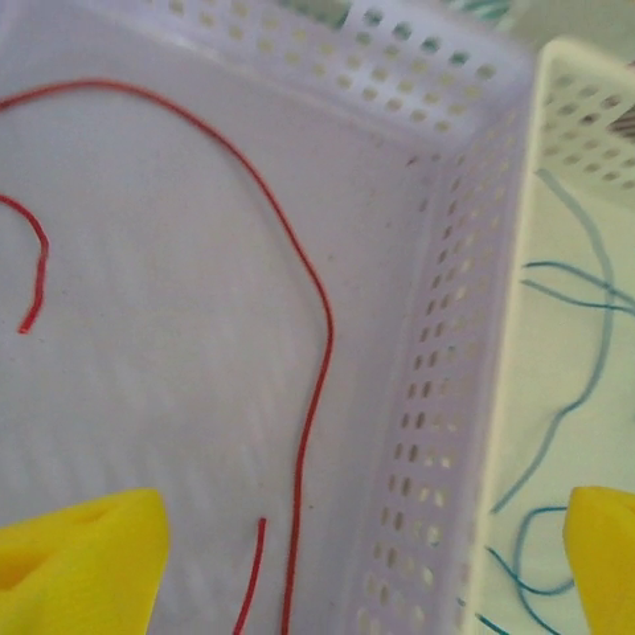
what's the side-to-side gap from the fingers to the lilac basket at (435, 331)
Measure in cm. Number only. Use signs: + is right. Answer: 4
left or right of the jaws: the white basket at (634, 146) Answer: right
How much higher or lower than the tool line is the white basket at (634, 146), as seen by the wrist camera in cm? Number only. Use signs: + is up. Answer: 3
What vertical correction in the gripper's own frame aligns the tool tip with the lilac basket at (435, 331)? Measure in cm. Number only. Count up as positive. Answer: -4
